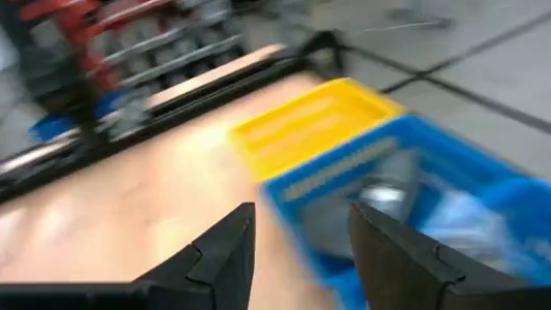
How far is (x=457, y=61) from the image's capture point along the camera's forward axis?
2153mm

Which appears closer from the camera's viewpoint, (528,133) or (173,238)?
(173,238)

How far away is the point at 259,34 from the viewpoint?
11.302ft

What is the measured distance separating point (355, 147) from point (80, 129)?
427mm

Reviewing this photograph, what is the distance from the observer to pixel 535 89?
1728mm

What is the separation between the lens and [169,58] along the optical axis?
2021 millimetres

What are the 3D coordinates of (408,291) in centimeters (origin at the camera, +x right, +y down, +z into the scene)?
(2.8, 2.9, 6.9)

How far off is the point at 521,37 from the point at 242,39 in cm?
179.5

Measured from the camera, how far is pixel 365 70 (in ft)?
7.837

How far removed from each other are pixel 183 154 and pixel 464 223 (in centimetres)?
37.6

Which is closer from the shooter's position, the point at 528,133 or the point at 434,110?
the point at 528,133

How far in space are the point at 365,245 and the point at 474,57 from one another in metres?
2.475

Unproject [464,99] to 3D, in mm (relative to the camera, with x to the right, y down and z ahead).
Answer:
(1024, -299, 1817)

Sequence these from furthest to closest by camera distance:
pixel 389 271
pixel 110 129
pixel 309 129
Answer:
pixel 110 129 > pixel 309 129 > pixel 389 271

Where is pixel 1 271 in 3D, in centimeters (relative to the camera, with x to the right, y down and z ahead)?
(-32.2, 13.6, 37.9)

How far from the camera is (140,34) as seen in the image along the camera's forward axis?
193.4 cm

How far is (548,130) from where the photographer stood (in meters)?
1.481

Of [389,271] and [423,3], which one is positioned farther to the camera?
[423,3]

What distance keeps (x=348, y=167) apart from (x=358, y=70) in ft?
7.423

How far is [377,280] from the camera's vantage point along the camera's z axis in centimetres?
8.4

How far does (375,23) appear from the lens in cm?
306.2

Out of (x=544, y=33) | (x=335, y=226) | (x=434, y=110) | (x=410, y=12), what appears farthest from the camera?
(x=410, y=12)

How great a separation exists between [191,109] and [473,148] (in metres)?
0.418
